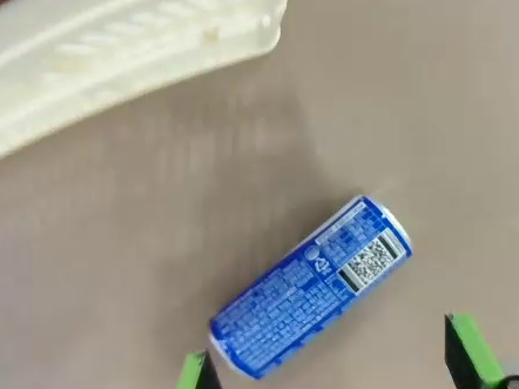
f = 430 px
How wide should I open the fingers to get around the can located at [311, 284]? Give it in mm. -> It's about 48 millimeters across.
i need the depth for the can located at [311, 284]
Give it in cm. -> 24.3 centimeters.
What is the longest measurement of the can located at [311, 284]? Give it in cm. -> It's 13.1 centimeters long.
